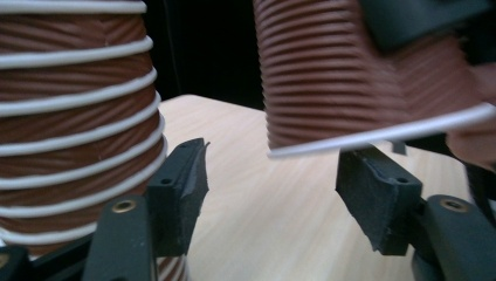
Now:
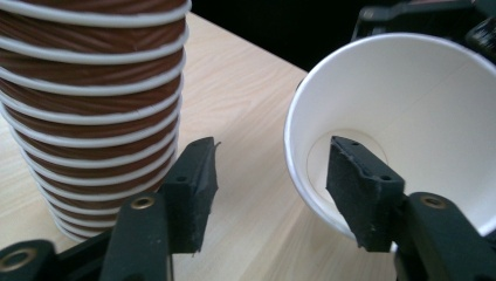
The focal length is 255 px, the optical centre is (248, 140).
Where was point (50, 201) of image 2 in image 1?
out of view
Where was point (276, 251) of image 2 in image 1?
out of view
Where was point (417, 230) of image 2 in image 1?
on the gripper
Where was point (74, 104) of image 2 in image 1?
[53, 222]
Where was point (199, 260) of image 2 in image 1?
out of view
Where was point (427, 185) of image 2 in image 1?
hidden
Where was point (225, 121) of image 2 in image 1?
[243, 192]
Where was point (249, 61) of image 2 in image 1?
[263, 127]
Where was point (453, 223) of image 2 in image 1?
on the gripper
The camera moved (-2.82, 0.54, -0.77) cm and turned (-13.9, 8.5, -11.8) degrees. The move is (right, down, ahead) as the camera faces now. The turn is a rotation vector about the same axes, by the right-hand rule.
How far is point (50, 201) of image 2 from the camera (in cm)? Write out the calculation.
Same point in image 1: out of view, so can't triangulate
Estimated depth ≈ 15.5 cm
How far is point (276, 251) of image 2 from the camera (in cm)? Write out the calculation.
Same point in image 1: out of view, so can't triangulate
Estimated depth ≈ 21.2 cm
